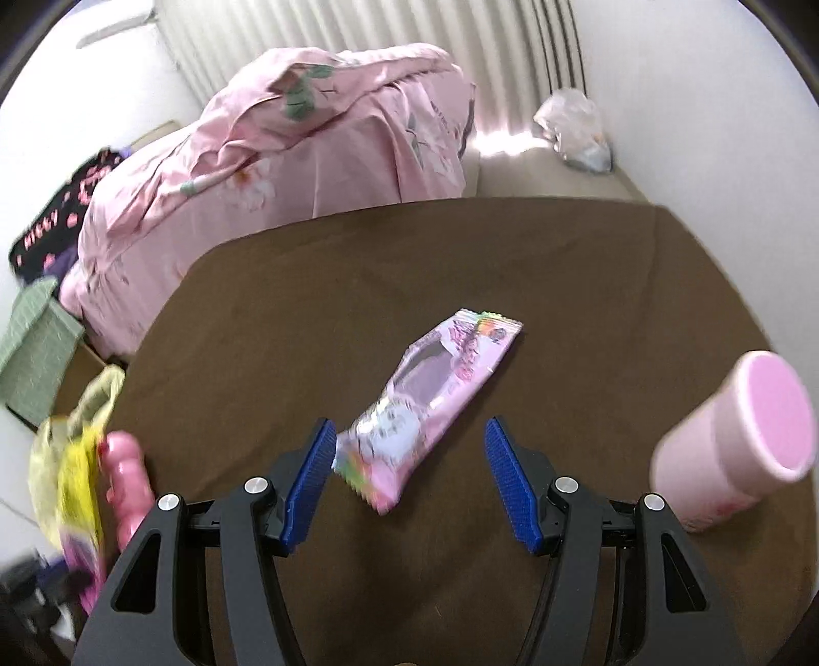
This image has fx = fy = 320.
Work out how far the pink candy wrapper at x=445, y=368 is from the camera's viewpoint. Estimated at 14.7 cm.
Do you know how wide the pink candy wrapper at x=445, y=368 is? The pink candy wrapper at x=445, y=368: about 3.3 cm.
